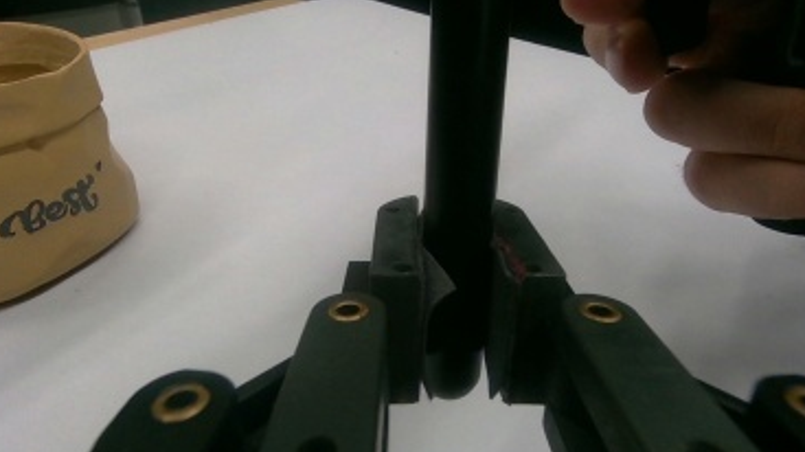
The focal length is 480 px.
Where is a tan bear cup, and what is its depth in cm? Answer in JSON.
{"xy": [36, 194], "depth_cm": 16.0}
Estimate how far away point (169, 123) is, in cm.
29.0
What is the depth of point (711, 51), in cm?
13.4
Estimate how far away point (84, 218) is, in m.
0.178
